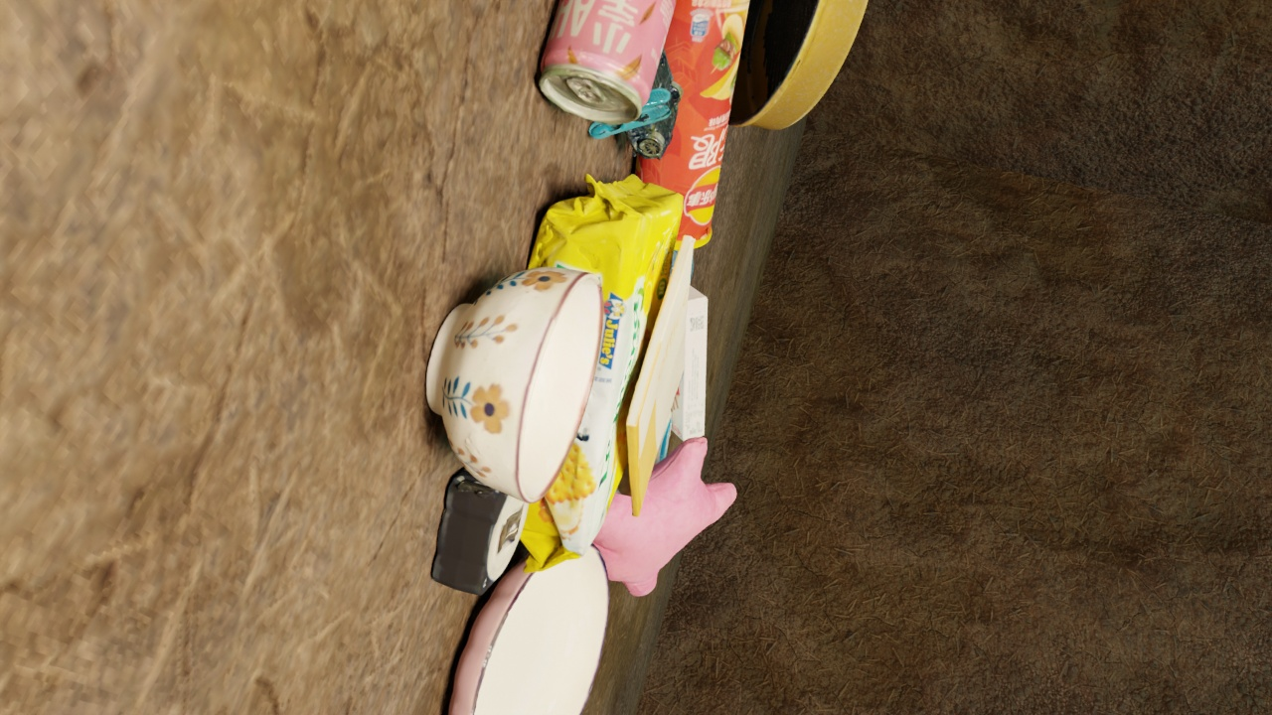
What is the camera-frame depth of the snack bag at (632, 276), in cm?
59.5
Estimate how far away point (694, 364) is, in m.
0.90
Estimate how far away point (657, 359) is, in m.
0.73
